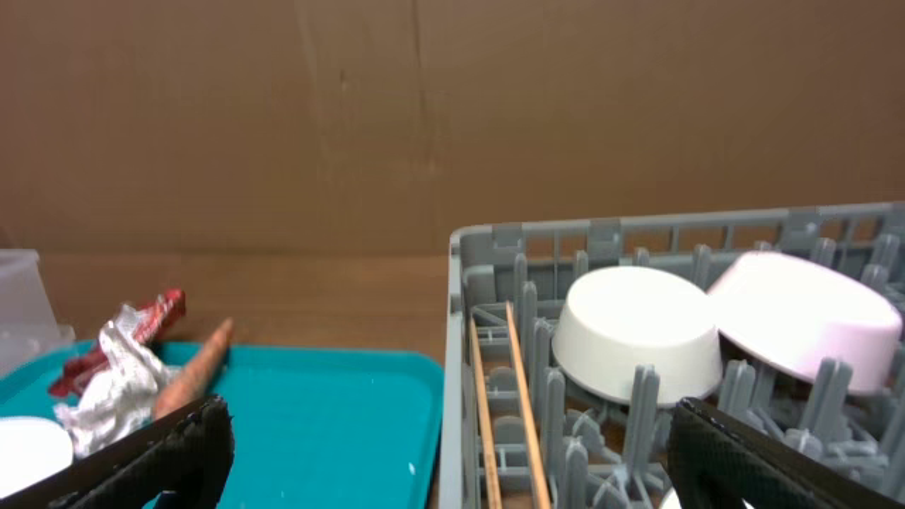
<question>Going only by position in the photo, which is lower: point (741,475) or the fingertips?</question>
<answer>point (741,475)</answer>
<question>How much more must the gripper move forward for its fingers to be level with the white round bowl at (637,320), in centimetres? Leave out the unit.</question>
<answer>18.1</answer>
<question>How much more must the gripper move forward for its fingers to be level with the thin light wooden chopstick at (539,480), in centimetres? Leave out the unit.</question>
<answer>11.0</answer>
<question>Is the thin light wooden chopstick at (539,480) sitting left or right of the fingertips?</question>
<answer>right</answer>
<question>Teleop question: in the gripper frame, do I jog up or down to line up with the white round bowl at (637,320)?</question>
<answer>down</answer>
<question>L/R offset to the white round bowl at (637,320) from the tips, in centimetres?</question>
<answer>right: 12.1</answer>
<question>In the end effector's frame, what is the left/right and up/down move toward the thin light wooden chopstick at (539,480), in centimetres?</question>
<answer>right: 5.1, down: 15.3</answer>
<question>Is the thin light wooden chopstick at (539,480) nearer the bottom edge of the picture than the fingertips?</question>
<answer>yes</answer>
